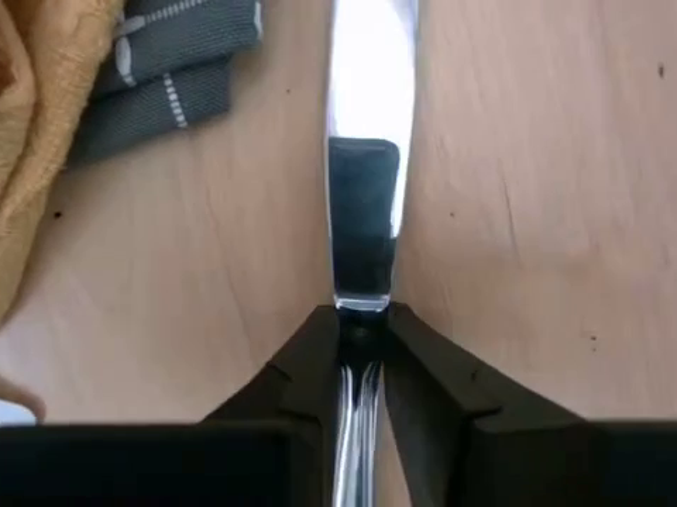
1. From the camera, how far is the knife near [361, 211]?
10.0 cm
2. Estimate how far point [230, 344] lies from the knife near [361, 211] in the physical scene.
4.6 cm
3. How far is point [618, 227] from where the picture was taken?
10.8 cm
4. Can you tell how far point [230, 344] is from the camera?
11.2 cm
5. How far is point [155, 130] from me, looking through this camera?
9.9 cm
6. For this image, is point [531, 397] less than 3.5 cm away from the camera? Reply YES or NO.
NO
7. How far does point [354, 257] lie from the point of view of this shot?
10.1 cm
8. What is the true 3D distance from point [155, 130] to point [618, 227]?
10.7 cm
